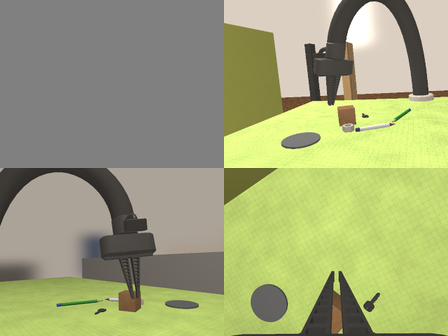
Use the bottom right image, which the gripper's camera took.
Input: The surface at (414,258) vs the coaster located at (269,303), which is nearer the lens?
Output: The surface at (414,258)
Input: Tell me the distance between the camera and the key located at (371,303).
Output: Approx. 7.1in
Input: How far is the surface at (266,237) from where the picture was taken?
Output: Approx. 7.6in
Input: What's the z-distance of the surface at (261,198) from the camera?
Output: Approx. 7.5in
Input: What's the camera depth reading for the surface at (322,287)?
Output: Approx. 7.5in
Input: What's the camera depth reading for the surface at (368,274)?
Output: Approx. 7.1in
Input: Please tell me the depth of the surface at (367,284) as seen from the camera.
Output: Approx. 7.1in
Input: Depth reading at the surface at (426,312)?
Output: Approx. 6.9in
